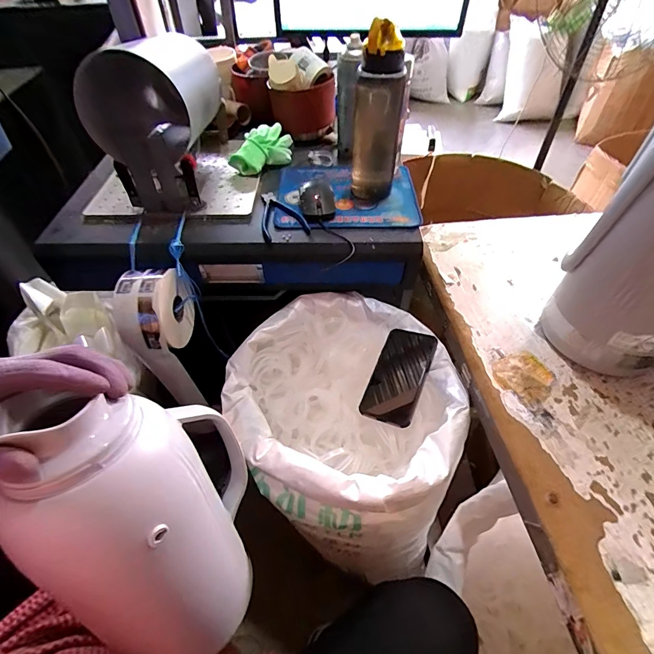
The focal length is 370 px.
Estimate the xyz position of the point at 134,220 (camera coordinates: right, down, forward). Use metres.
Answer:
(-0.329, -0.182, 0.638)

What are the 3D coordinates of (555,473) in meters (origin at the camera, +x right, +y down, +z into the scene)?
(0.261, 0.168, 0.427)

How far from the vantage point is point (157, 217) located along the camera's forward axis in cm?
65.8

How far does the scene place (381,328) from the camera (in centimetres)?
66.9

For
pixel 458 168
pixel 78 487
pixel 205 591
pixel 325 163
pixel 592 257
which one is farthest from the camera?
pixel 458 168

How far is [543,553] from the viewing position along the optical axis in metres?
0.403

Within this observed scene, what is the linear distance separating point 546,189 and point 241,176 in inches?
39.79

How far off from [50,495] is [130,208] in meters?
0.537

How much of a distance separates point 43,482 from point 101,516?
0.157 ft

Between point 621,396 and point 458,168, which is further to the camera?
point 458,168

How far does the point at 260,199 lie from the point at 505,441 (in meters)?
0.560

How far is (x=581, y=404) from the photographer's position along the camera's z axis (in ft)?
1.609

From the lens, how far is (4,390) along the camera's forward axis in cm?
27.5

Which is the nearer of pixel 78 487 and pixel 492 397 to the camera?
pixel 78 487

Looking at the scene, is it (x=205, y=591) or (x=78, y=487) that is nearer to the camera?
(x=78, y=487)

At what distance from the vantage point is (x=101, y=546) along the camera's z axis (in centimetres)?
28.5

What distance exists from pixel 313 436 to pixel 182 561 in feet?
0.989

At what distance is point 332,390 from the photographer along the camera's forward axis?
641 mm

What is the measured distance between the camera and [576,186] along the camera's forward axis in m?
1.390

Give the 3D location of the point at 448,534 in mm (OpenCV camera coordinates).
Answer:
(203, 348, 625)

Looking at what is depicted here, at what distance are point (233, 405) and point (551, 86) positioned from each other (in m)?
2.492

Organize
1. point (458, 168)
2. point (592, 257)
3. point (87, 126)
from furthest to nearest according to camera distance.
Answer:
point (458, 168)
point (87, 126)
point (592, 257)

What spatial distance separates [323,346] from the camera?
0.671 meters
